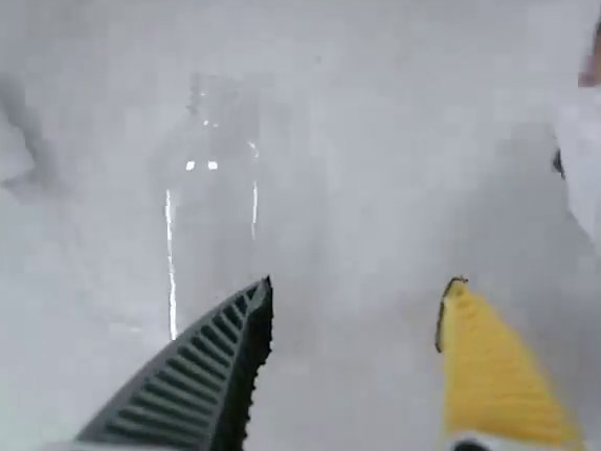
How much more remote from the camera is the surface at <347, 125> than the surface at <511, 32>?
A. 15 mm
B. 26 mm
B. 26 mm

How much more remote from the camera is the surface at <209, 308> than the surface at <213, 159>?
A. 143 mm
B. 37 mm
C. 281 mm
D. 73 mm
B. 37 mm

How much more remote from the camera is the surface at <249, 222> than the surface at <439, 175>?
A. 8 mm
B. 52 mm
C. 14 mm
D. 27 mm
D. 27 mm

Determine whether the surface at <354, 263> is located at a distance greater than 100 mm from the camera.
A. Yes
B. No
A. Yes

Roughly how far is the surface at <511, 32> from the surface at <347, 125> in the actual scene?
A. 61 mm
B. 32 mm
C. 117 mm
A. 61 mm

